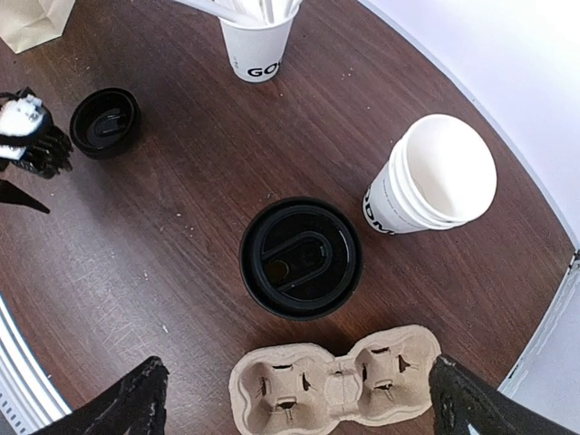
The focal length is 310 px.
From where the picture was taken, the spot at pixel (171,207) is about 322 mm away.
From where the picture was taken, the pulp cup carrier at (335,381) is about 261 mm away.
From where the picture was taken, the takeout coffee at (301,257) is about 207 mm away.
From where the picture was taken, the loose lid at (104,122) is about 314 mm away.
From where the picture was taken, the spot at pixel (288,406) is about 282 mm away.
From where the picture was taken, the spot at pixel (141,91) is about 347 mm away.
